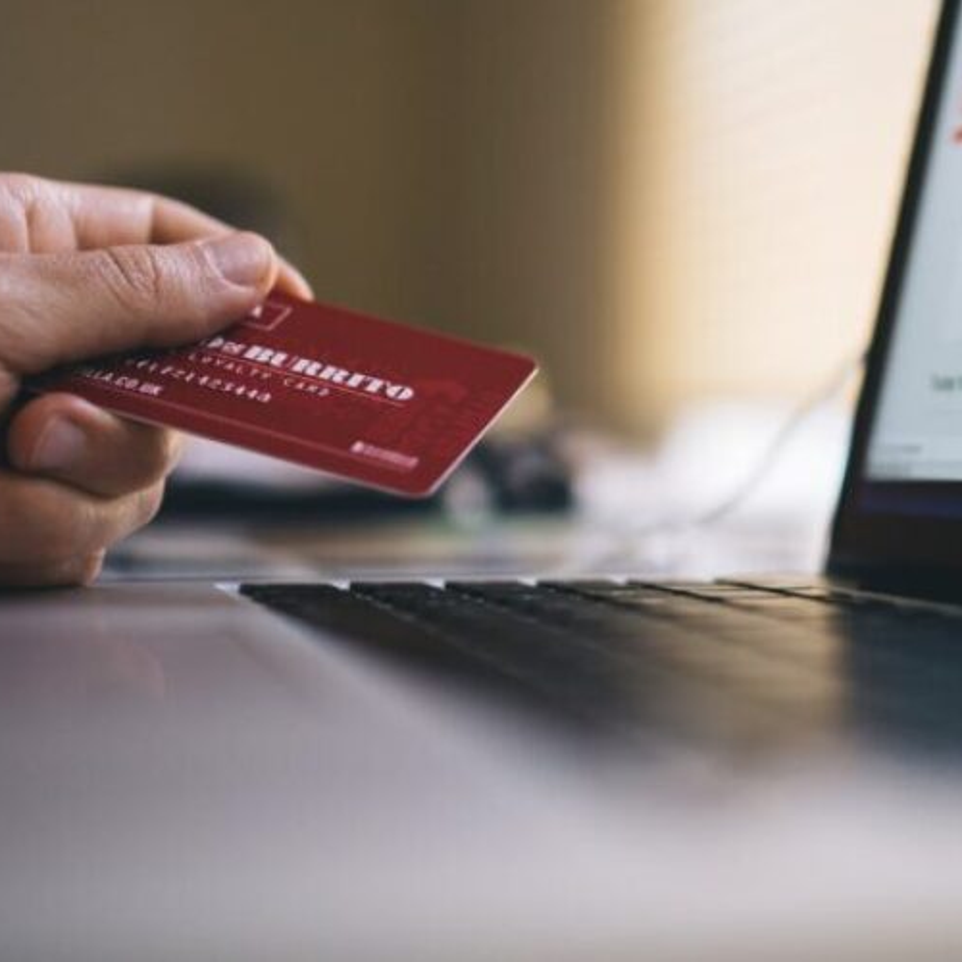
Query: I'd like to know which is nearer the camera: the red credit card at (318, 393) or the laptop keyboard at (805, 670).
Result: the laptop keyboard
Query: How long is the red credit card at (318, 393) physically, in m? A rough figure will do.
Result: about 0.08 m
